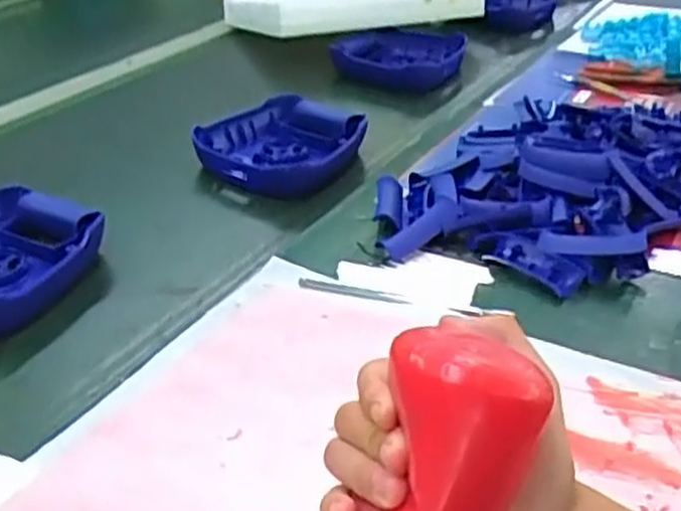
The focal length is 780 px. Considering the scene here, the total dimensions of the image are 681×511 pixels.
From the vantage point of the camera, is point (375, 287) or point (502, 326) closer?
point (502, 326)

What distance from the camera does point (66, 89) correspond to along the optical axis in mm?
1197

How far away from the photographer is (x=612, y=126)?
0.773 metres

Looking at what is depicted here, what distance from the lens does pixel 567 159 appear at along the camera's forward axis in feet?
2.395

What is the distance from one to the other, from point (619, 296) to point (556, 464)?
1.175 ft

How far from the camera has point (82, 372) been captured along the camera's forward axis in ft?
1.909

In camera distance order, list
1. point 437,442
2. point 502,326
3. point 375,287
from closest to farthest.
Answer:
point 437,442 < point 502,326 < point 375,287

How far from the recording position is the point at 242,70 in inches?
42.95

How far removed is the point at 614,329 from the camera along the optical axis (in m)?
0.594

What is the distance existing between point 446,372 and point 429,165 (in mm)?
565

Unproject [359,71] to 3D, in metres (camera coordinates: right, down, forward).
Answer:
(0.025, -0.241, 1.026)

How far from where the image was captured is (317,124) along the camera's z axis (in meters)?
0.870

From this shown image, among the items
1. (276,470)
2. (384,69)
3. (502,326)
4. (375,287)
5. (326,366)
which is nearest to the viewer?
(502,326)

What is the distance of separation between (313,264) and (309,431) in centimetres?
21.7

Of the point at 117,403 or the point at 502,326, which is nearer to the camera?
the point at 502,326

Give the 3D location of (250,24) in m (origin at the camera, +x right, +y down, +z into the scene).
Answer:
(-0.136, -0.351, 1.179)

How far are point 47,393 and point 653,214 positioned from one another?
0.525 m

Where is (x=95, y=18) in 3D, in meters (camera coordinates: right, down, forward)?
(-0.544, -0.525, 1.703)

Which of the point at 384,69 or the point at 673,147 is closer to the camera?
the point at 673,147

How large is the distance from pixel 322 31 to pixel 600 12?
1.450ft

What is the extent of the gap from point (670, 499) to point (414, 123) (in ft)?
2.067

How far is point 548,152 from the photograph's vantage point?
0.732 metres

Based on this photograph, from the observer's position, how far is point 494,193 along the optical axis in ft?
2.364
